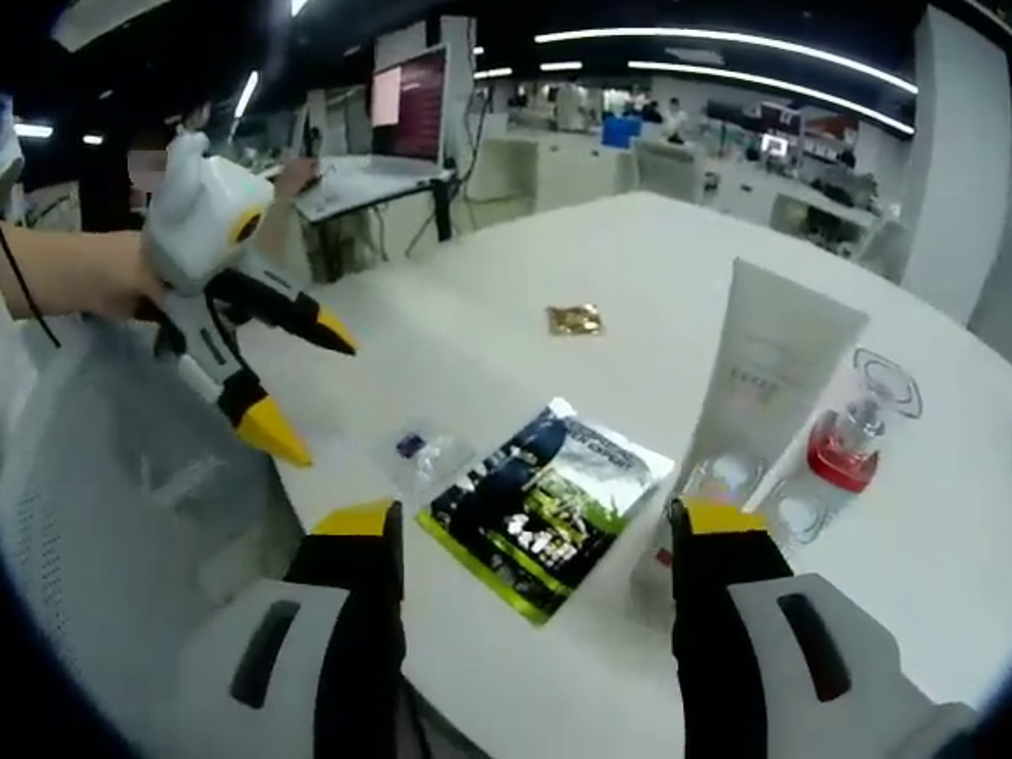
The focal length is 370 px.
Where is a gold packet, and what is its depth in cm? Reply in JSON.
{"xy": [581, 320], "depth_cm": 44.8}
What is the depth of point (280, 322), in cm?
22.7
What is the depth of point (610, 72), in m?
4.171
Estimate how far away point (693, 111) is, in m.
4.001
